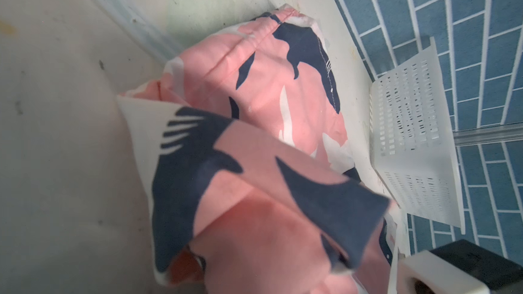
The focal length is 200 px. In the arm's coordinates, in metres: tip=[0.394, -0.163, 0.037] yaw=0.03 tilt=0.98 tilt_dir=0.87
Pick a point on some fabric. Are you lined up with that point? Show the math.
Fabric: pixel (255, 69)
Where the gripper would land if it went straight down: (204, 249)
Gap right in the image ≈ 0.014 m
Gap up in the image ≈ 0.098 m
Image right, in the arm's axes = (cos(yaw), sin(yaw)) = (cos(0.03), sin(0.03)) = (1.000, 0.030)
Image up, in the arm's axes = (-sin(yaw), cos(yaw)) = (-0.030, 1.000)
Move = gap right * image right + gap up * image up = 0.014 * (1.000, 0.030) + 0.098 * (-0.030, 1.000) = (0.011, 0.098) m
New position = tip + move = (0.394, -0.163) + (0.011, 0.098) = (0.405, -0.065) m
Length of the move = sqrt(0.011^2 + 0.098^2) = 0.099 m
Lined up (within 0.02 m)? 0.099 >= 0.02, so no
